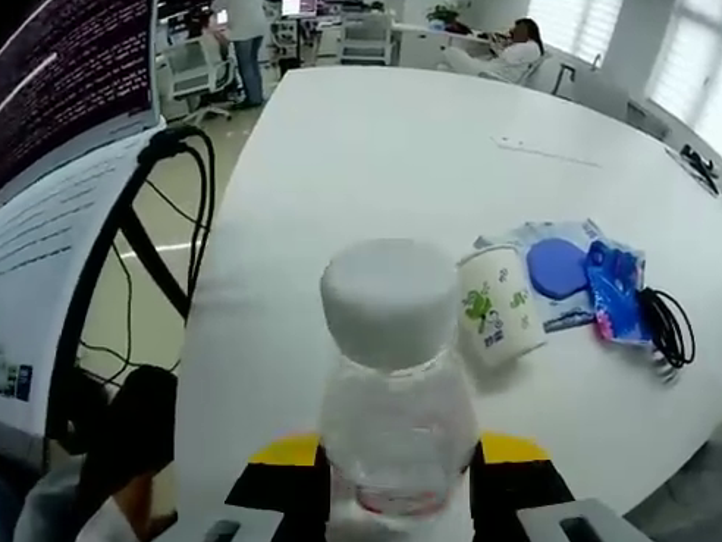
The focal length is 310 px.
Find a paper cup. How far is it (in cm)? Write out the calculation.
Position in the image: (501, 326)
Opposite edges: (478, 252), (511, 359)
Size in pixels = √((511 - 478)² + (359 - 252)²) = 112 px
Physical size ≈ 8.3 cm
Distance = focal length × physical size / size in pixels = 310 × 8.3 / 112 = 23.0 cm
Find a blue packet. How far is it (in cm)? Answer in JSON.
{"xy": [612, 265], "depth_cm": 31.0}
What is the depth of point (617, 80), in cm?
194.1
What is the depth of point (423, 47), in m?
2.279
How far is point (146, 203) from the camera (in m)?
1.442
